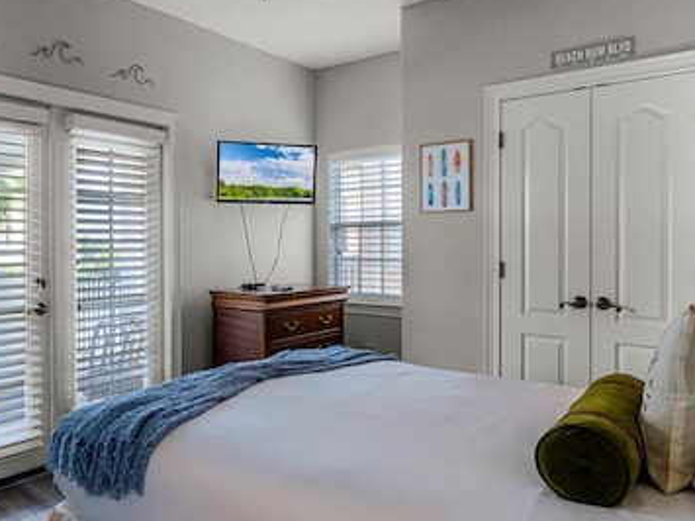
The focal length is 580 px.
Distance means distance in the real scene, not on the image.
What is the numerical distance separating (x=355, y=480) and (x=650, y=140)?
2.66 m

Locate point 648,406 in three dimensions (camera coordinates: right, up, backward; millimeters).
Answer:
(671, -328, -1398)

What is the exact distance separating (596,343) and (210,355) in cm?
256

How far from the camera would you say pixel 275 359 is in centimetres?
248

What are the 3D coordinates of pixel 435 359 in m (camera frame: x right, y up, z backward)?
(0.55, -0.64, -3.86)

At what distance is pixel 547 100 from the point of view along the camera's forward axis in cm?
346

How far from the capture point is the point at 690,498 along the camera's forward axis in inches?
50.3

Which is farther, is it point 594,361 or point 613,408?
point 594,361

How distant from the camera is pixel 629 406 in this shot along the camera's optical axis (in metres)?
1.48

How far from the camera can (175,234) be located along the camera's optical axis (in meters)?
3.92

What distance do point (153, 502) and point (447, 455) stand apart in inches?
30.4

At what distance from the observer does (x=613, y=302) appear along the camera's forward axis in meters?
3.30

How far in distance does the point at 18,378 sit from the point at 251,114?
2.59 metres

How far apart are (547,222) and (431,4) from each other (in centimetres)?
159

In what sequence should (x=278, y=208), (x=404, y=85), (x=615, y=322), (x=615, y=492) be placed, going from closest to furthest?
(x=615, y=492), (x=615, y=322), (x=404, y=85), (x=278, y=208)

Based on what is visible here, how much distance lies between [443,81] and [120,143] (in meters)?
2.13

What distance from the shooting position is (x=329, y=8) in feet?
12.6

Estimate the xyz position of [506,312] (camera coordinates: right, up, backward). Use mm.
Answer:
(931, -307, -3609)

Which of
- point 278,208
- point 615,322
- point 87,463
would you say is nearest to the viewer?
point 87,463

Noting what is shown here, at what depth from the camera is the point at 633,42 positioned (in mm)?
3215

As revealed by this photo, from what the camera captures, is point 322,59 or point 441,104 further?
point 322,59

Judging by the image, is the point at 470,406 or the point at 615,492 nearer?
the point at 615,492

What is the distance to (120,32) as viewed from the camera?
3.54 m
